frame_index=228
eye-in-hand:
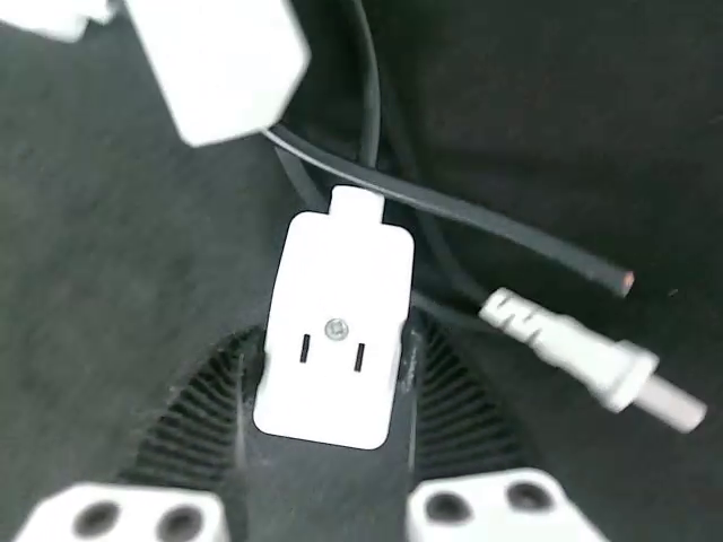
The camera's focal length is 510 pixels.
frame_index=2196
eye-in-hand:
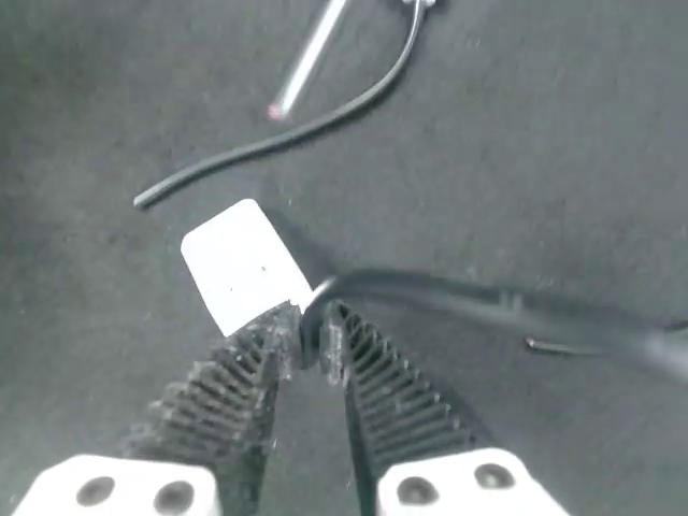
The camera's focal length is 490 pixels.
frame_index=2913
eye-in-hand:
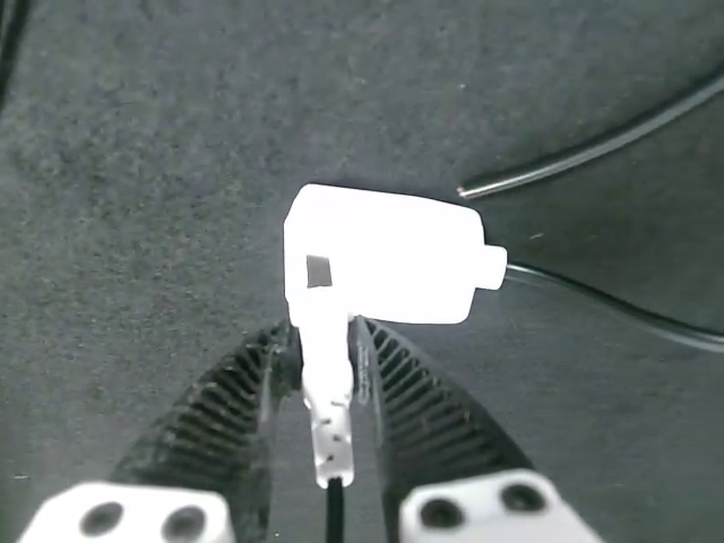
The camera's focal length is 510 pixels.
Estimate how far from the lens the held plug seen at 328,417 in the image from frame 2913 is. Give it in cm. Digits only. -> 12.3
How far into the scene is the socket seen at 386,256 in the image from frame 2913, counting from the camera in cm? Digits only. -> 12.8
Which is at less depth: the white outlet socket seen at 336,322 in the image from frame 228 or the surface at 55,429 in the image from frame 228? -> white outlet socket seen at 336,322 in the image from frame 228
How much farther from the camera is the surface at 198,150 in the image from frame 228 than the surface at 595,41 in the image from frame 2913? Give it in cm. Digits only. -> 2.5
